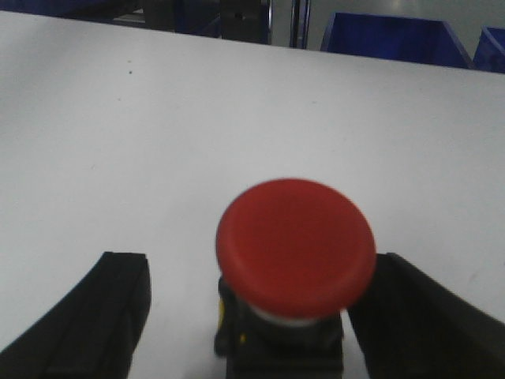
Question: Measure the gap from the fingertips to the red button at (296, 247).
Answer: Roughly 0.043 meters.

